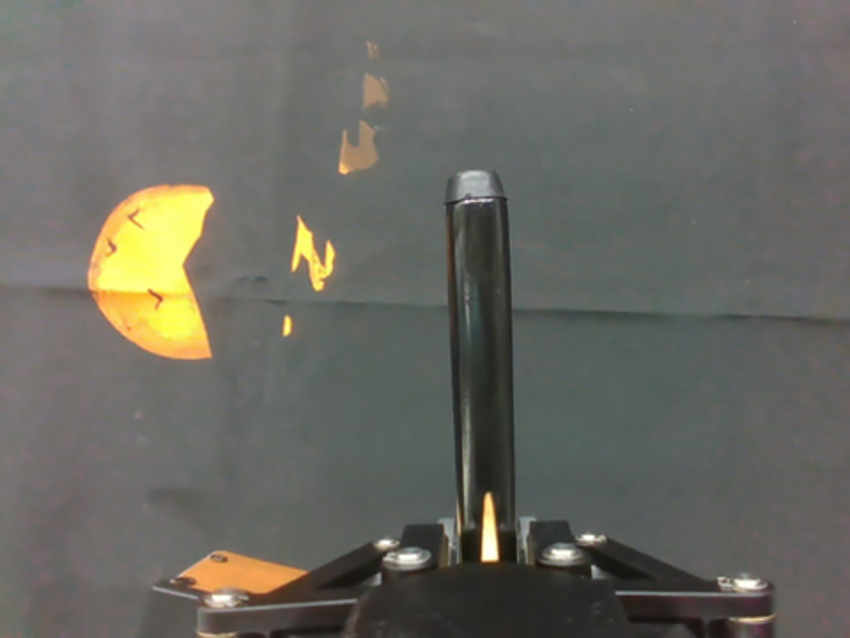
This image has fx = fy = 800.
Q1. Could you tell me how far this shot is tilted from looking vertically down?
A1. 6 degrees

